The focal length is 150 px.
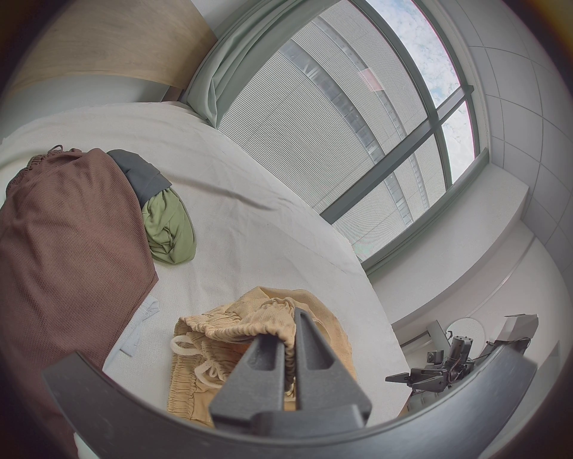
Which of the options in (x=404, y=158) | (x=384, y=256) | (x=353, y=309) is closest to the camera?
(x=353, y=309)

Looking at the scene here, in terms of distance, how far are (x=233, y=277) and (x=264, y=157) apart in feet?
3.483

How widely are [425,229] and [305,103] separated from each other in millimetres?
2033

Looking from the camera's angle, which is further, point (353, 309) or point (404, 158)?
point (404, 158)

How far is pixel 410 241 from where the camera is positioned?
167.7cm

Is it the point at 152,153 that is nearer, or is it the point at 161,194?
the point at 161,194

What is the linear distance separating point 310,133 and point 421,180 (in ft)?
4.615

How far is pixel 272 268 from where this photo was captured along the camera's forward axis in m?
0.405

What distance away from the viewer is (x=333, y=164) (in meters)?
1.269

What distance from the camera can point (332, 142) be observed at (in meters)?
1.141

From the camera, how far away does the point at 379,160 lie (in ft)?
4.271

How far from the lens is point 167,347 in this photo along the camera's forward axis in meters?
0.136

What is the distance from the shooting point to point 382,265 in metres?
1.841

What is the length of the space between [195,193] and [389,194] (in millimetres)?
1730

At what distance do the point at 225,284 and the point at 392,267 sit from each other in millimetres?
2181

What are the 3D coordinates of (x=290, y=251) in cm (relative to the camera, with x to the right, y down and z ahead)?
(1.6, 7.4, 53.6)

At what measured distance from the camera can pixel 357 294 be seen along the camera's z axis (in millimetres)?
761

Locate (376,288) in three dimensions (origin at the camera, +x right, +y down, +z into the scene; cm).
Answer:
(120.6, 77.6, 181.0)

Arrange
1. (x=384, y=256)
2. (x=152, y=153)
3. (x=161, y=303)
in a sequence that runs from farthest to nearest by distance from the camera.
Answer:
1. (x=384, y=256)
2. (x=152, y=153)
3. (x=161, y=303)

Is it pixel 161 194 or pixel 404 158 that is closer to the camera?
pixel 161 194

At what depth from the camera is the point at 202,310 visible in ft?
0.682

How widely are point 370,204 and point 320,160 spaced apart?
0.711 meters

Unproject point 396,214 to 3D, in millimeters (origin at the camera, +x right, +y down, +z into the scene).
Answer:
(1312, -188, 1601)
